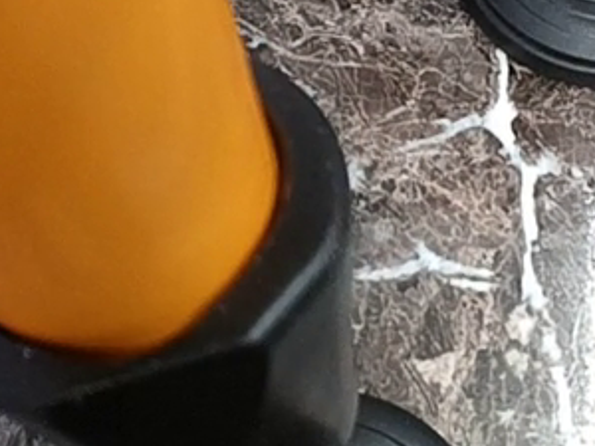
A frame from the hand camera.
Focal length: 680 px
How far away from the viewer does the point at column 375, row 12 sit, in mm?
289 millimeters.
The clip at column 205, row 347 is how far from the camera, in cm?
It's roughly 5.1 centimeters from the lens.
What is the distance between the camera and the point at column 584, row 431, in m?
Roughly 0.220 meters from the viewpoint.
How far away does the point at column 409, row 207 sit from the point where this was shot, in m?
Looks like 0.256 meters.
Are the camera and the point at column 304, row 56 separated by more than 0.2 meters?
yes
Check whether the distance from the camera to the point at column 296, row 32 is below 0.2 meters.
no
